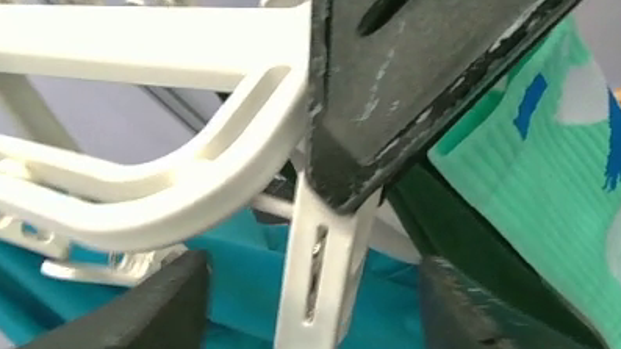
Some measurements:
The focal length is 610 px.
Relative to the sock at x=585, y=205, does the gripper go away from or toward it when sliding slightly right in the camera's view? toward
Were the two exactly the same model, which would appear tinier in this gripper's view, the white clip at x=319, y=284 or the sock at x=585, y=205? the sock
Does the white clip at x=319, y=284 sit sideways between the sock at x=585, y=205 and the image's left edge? yes
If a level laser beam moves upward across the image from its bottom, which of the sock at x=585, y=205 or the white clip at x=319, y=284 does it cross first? the white clip
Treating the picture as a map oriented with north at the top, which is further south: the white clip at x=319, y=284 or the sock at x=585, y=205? the white clip
